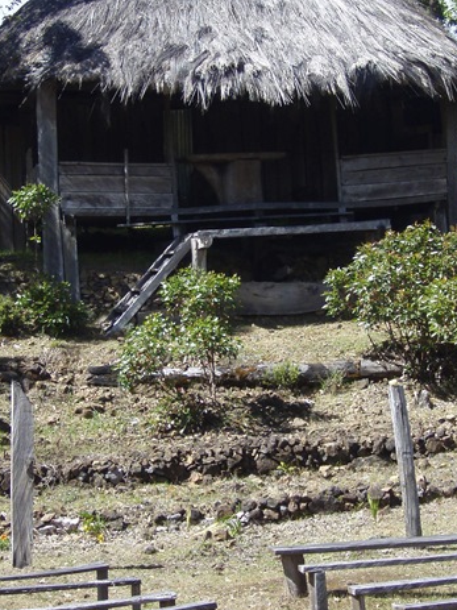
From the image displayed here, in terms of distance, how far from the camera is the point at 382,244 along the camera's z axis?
14.8 m

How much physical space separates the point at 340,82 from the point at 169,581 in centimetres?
902

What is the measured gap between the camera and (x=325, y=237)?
19437 mm

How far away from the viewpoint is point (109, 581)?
7.96 metres

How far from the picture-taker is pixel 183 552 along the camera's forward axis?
10085mm

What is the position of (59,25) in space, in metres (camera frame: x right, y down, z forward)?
(-2.45, -4.06, 17.99)

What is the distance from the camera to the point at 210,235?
1635 centimetres

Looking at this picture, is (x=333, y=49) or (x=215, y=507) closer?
(x=215, y=507)

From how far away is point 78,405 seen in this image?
13.7m

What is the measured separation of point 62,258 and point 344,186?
435 cm

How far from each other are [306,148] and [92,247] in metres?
3.75

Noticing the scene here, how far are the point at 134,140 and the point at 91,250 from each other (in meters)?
1.85

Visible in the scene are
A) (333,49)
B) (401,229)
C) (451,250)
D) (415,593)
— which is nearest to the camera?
(415,593)

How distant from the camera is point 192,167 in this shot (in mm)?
18910

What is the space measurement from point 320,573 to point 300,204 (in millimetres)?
10233

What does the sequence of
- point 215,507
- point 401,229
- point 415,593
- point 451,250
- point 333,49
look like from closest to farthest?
point 415,593, point 215,507, point 451,250, point 333,49, point 401,229

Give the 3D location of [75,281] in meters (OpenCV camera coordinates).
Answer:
(-2.09, -0.32, 16.90)

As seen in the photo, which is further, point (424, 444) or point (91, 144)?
point (91, 144)

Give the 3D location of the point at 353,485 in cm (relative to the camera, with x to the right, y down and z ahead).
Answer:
(119, 171, 1170)

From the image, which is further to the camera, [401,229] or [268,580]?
[401,229]

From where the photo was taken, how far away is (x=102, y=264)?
713 inches

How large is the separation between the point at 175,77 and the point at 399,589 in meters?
10.2

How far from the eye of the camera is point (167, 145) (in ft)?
60.1
